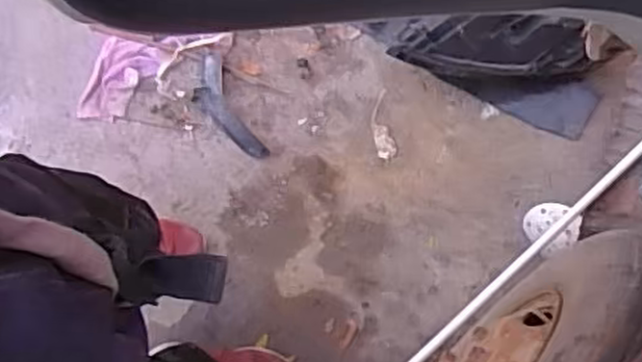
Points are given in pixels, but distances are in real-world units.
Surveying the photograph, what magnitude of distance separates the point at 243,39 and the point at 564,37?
0.675 m

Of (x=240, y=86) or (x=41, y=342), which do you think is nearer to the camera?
(x=41, y=342)

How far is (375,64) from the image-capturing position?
161.1cm

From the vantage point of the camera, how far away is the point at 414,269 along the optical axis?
153.5cm

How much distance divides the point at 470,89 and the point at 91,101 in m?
0.821

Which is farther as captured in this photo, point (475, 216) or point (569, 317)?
point (475, 216)

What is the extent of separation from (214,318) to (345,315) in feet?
0.886

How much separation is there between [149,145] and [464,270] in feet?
2.357

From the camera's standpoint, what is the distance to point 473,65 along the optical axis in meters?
1.490

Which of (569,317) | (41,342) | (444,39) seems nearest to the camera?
(41,342)

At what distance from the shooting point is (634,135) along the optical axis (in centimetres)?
150.4

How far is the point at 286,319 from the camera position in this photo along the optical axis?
5.007 ft

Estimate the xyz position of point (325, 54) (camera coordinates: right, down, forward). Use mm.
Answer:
(11, -279, 1624)

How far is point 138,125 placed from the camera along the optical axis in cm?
160.2

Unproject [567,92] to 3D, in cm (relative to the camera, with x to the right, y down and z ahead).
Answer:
(52.8, -18.9, 156.9)

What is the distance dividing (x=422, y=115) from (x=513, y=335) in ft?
2.066

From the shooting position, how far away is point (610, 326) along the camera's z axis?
0.864 metres

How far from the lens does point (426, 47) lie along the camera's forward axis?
1.471 metres

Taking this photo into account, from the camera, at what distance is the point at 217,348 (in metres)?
1.479

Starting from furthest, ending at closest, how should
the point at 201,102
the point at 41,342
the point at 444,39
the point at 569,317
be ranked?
1. the point at 201,102
2. the point at 444,39
3. the point at 569,317
4. the point at 41,342

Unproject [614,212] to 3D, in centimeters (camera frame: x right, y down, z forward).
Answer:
(60.3, 6.4, 150.7)

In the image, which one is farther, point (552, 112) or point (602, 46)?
point (552, 112)

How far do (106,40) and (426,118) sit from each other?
72.0 cm
